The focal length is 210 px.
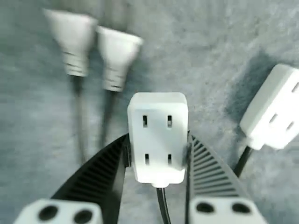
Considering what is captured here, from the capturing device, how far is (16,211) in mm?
229

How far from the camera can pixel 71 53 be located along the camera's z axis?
17.2cm

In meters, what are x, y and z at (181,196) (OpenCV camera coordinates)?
(0.031, 0.082, 0.208)

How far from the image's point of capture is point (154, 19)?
0.173 metres

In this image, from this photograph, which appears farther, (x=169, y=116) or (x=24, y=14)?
(x=24, y=14)

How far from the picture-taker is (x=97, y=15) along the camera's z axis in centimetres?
17.6

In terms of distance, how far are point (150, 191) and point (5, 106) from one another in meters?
0.163

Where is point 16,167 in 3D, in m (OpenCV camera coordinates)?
(-0.134, 0.054, 0.214)

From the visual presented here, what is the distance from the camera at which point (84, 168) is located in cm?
10.1

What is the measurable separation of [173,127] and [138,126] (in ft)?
0.065

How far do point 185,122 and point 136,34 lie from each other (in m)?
0.098

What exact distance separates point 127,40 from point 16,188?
0.189 m

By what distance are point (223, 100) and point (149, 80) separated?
0.218ft

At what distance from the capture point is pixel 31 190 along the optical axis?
21.9 centimetres

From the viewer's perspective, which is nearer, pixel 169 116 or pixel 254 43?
pixel 169 116

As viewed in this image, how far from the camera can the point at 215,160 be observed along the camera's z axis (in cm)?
10.4

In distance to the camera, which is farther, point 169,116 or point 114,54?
point 114,54

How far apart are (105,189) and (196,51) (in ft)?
0.434

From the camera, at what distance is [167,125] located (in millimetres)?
117

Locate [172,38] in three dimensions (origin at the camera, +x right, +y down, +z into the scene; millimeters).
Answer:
(19, -62, 175)

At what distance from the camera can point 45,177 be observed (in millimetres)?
214
